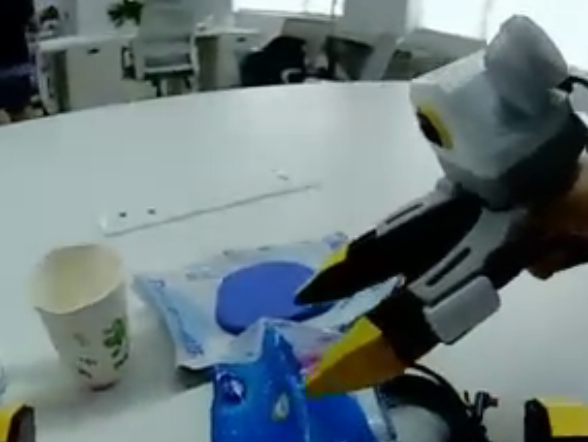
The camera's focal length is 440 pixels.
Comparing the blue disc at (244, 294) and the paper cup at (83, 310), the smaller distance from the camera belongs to the paper cup.
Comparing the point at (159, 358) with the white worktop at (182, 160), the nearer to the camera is the point at (159, 358).
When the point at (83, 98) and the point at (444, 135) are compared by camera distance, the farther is the point at (83, 98).
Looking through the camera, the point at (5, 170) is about 584 millimeters away.
